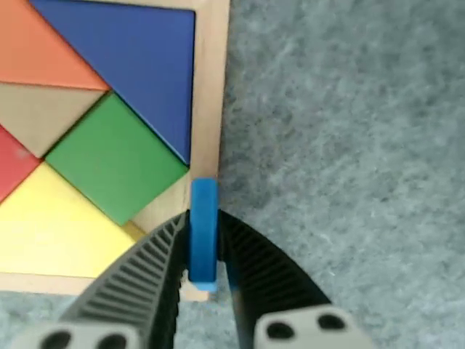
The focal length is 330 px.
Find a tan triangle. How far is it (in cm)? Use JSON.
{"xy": [35, 116], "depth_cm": 10.5}
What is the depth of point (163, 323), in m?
0.083
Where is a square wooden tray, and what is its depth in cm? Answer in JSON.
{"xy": [209, 108], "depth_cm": 10.6}
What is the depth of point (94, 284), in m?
0.088
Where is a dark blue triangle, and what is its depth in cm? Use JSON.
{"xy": [138, 65], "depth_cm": 9.9}
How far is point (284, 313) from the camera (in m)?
0.076
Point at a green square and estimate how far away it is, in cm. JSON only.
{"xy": [116, 164], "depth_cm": 11.3}
